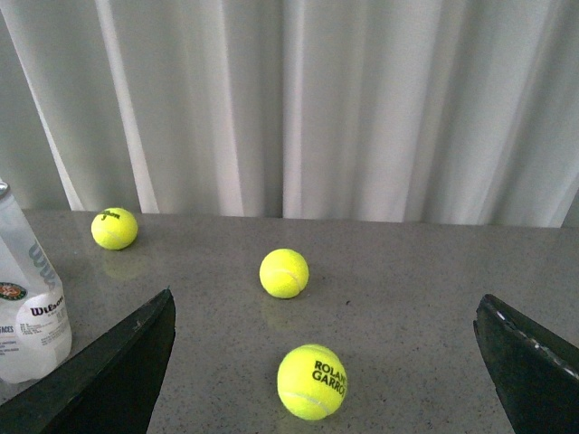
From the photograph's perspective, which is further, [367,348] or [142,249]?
[142,249]

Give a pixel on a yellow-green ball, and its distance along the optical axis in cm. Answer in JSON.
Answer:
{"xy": [312, 381], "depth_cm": 32.0}

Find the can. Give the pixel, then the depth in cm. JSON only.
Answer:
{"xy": [28, 308], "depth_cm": 34.2}

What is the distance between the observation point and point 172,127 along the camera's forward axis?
0.644 meters

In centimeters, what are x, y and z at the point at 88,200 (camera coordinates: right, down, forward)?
(-40.2, -4.2, 71.3)

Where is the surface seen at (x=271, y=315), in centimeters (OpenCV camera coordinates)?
(-2.4, 12.4, 47.8)

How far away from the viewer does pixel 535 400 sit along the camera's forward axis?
0.078 meters

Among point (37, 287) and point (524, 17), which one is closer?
point (37, 287)

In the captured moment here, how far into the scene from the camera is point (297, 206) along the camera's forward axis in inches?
27.13

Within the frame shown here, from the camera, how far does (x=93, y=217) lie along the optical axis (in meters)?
0.696

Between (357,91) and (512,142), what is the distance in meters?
0.285

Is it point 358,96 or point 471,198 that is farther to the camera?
point 471,198

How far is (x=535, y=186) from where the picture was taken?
678mm

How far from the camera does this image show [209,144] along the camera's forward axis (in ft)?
2.153

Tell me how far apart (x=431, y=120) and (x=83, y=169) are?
2.105 feet

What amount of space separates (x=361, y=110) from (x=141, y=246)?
1.457 feet

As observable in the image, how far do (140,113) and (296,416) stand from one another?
51.7 centimetres

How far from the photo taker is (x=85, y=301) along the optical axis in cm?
49.7

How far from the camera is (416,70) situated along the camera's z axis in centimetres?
54.6
